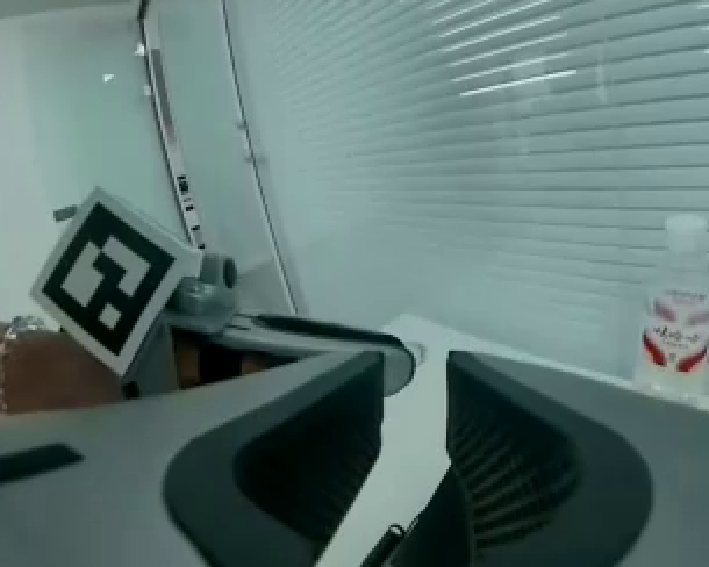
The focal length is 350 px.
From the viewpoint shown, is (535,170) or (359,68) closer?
(535,170)

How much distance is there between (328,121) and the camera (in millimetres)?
629

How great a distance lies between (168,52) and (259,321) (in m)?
1.833

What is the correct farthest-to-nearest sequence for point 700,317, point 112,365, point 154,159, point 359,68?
point 154,159 → point 359,68 → point 700,317 → point 112,365

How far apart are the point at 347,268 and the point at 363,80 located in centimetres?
41.6

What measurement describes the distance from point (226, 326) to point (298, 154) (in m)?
0.669

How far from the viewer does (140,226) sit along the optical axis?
150 millimetres

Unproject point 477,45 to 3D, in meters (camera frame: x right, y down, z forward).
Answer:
(0.143, -0.283, 0.338)

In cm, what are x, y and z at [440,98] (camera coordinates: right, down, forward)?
(11.2, -24.8, 41.8)

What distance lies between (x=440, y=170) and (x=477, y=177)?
0.064 meters

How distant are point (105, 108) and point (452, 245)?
2812mm

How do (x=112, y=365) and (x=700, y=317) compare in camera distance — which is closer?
(x=112, y=365)

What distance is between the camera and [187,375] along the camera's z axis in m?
0.174

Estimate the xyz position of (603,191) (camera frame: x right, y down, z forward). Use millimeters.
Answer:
(267, -88, 311)

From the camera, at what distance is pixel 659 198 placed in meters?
0.266

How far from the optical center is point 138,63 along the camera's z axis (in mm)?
2128

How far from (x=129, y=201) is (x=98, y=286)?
286.0cm

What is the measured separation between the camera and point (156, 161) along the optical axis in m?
2.446

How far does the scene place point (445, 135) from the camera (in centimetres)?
44.2

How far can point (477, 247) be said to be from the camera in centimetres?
48.8

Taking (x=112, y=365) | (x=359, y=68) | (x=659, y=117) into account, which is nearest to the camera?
(x=112, y=365)

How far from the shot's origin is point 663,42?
190 millimetres

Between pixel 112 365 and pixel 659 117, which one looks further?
pixel 659 117
